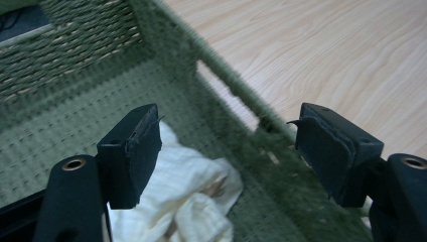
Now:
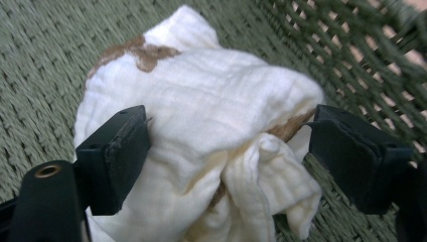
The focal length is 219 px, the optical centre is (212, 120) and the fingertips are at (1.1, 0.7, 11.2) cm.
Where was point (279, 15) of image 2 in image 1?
[213, 123]
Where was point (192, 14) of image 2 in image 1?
[162, 125]
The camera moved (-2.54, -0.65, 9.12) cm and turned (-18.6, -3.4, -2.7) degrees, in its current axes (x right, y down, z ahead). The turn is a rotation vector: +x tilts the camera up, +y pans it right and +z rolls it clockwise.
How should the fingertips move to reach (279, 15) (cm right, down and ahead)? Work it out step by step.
Same point in image 1: (213, 123)
Lens distortion: small
Without the rotation = (213, 123) rotated by (18.6, 3.4, 2.7) degrees = (228, 50)
Shift in x = 228 - 279 = -51 px
Pixels from centre = 228 - 212 = 16 px
Depth = (focal length * move right - pixels from centre * move ahead) / shift = (219 * (-2.54) - 16 * 9.12) / (-51) = (-556.26 - 145.92) / (-51) = -702.18 / (-51) = 13.8 cm
Right of the camera = (x - centre x) * depth / focal length = (279 - 212) * 13.8 / 219 = 4.2 cm
Down from the camera = (y - centre y) * depth / focal length = (15 - 120) * 13.8 / 219 = -6.6 cm
From the fingertips = (right, down, depth) - fingertips = (4.2, -6.6, 13.8) - (1.1, 0.7, 11.2) = (3.1, -7.3, 2.6) cm
Between the fingers? no
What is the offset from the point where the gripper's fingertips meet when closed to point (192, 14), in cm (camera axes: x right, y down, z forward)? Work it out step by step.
Same point in image 1: (162, 125)
Lens distortion: small
Without the rotation = (162, 125) rotated by (18.6, 3.4, 2.7) degrees = (175, 50)
Shift in y = 50 - 14 = 36 px
Pixels from centre = 50 - 120 = -70 px
Depth = (focal length * move down - pixels from centre * move ahead) / shift = (219 * (-0.65) - (-70) * 9.12) / 36 = (-142.35 - (-638.4)) / 36 = 496.05 / 36 = 13.8 cm
Right of the camera = (x - centre x) * depth / focal length = (192 - 212) * 13.8 / 219 = -1.3 cm
Down from the camera = (y - centre y) * depth / focal length = (14 - 120) * 13.8 / 219 = -6.7 cm
From the fingertips = (right, down, depth) - fingertips = (-1.3, -6.7, 13.8) - (1.1, 0.7, 11.2) = (-2.4, -7.4, 2.6) cm
Between the fingers? no
